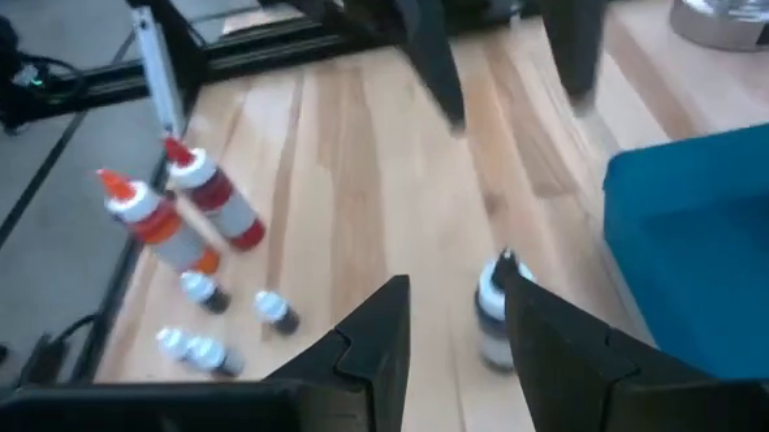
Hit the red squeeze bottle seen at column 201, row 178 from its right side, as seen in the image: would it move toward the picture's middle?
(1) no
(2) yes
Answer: 1
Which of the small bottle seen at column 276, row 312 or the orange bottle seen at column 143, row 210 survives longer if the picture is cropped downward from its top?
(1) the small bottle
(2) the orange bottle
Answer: 1
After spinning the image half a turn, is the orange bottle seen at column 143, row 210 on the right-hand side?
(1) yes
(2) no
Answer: 1
